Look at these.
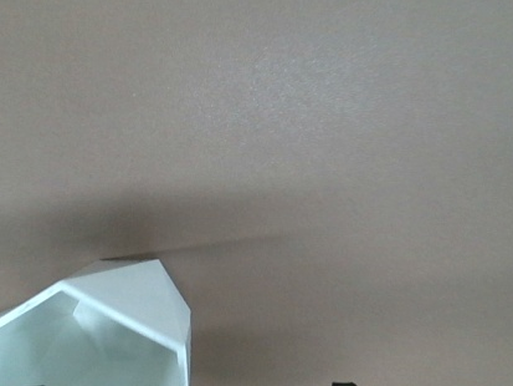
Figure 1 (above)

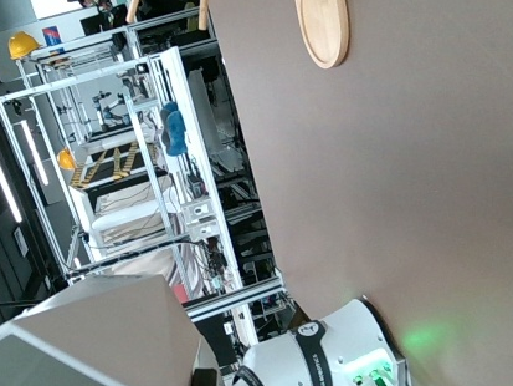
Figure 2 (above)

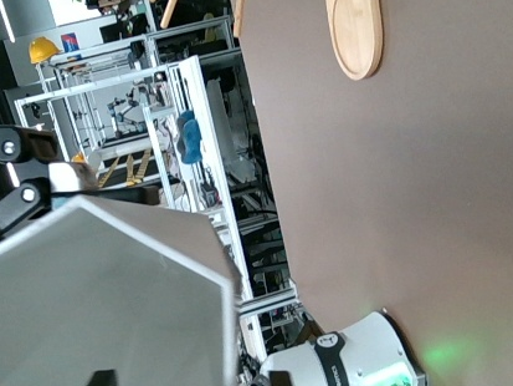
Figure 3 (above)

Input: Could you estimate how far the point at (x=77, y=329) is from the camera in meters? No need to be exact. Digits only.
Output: 0.16
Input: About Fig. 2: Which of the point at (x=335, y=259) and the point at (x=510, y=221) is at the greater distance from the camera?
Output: point at (x=335, y=259)
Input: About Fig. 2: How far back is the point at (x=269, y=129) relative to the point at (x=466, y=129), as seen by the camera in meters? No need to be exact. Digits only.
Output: 0.75
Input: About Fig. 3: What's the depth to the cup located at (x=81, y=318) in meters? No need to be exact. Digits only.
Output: 0.16
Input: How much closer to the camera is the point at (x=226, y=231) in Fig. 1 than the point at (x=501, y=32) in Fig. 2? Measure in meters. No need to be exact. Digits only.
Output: 0.19
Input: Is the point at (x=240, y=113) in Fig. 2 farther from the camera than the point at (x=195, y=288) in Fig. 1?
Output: Yes.
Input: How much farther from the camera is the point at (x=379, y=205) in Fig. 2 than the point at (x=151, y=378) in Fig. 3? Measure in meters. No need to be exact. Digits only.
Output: 0.61
